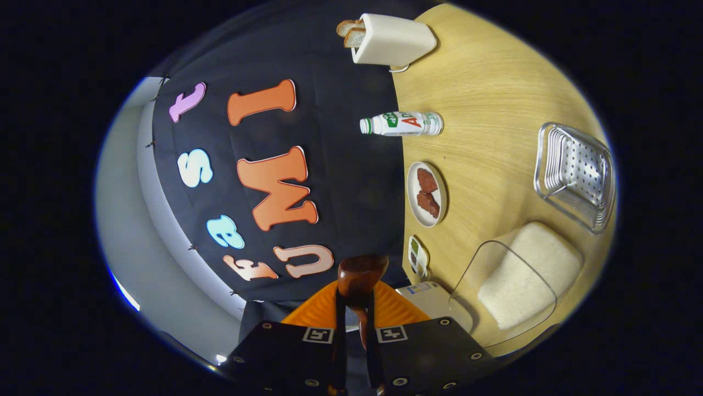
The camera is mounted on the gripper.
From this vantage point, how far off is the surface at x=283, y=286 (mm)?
around 1030 mm
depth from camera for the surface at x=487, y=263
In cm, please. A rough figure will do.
around 27 cm
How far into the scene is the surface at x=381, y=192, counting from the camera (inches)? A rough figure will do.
around 31 in
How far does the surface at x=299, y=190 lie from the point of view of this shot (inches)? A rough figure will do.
around 28 in
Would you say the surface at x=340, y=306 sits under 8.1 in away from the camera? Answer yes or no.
yes
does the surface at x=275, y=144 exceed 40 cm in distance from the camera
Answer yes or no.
yes
